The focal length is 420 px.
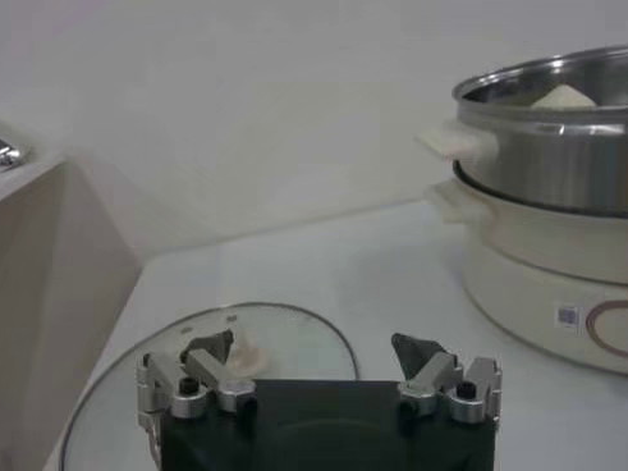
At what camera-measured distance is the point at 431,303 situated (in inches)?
18.66

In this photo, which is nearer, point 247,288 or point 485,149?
point 485,149

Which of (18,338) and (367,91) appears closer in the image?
(367,91)

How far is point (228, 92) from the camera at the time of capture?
628 mm

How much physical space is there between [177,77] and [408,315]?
1.524 feet

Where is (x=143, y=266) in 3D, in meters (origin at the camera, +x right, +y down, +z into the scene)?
(-0.301, 0.055, 0.733)

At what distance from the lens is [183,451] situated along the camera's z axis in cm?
12.9

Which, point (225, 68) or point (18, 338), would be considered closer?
point (225, 68)

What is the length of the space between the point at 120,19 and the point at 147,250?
0.36 m

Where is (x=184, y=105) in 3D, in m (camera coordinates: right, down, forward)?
(-0.195, -0.196, 0.628)

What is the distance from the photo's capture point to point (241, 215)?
71.1 centimetres

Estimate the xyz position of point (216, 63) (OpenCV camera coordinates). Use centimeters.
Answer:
(-14.2, -25.1, 60.9)

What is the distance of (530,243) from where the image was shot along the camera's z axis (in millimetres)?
344

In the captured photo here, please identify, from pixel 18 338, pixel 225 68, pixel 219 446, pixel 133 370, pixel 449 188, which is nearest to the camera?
pixel 219 446

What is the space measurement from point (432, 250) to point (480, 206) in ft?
0.71

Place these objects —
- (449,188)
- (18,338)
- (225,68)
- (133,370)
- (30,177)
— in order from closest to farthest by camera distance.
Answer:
(449,188) < (133,370) < (30,177) < (225,68) < (18,338)

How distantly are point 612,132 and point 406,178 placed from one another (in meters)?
0.45

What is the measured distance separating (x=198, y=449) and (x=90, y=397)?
37.6cm

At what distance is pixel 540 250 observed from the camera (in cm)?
33.8

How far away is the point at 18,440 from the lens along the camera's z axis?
0.86 meters

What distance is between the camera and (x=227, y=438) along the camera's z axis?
0.428ft

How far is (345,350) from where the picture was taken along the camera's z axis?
16.86 inches

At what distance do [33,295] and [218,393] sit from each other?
0.74 m
